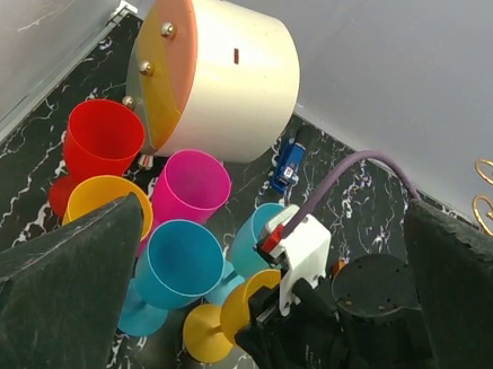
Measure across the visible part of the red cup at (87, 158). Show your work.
Physical size ≈ 6.9 cm
Opposite edges: (63, 152), (127, 168)
Apparent size = √((127 − 63)² + (168 − 152)²) = 66 px
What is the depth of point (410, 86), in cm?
92.5
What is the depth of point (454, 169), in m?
1.049
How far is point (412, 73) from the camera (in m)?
0.906
